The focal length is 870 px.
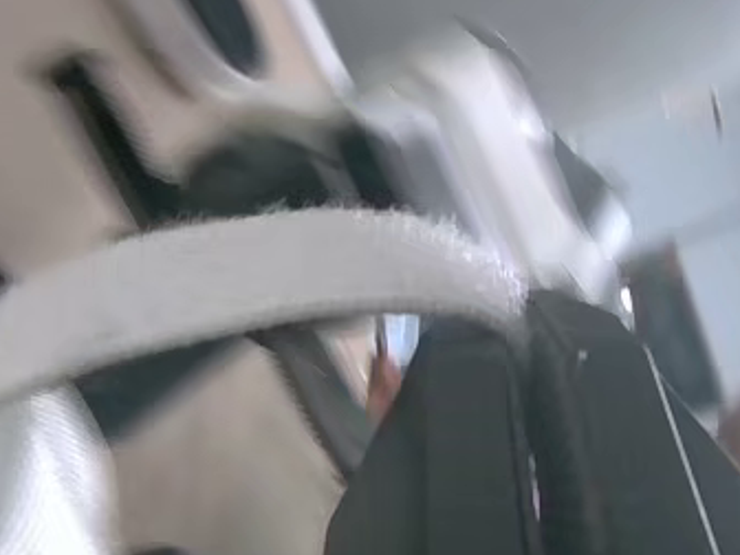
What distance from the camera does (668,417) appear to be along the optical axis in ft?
0.22

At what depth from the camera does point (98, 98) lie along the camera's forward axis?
0.21 m

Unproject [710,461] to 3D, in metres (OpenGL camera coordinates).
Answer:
(0.026, -0.014, -0.065)

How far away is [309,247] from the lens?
76 millimetres

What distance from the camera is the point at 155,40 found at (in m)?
0.37

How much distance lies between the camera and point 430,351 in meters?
0.08

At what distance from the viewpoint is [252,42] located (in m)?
0.42

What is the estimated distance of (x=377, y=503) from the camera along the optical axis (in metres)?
0.06

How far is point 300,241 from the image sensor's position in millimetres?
76

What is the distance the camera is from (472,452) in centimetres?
6.5
